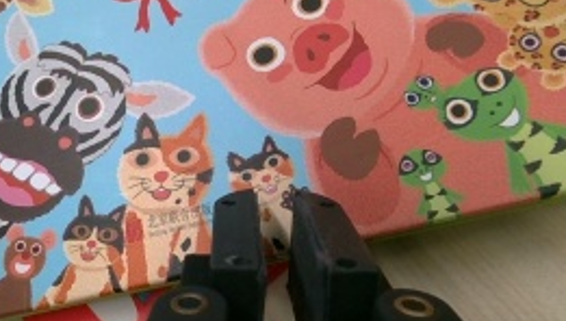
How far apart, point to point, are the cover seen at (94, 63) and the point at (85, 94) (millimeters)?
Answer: ~9mm
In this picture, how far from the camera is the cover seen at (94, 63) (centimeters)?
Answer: ~11.4cm
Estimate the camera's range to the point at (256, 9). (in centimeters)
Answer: ~11.3cm
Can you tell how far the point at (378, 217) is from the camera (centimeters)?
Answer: ~9.6cm
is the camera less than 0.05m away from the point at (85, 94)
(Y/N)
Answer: N
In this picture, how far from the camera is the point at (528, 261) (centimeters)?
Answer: ~12.7cm
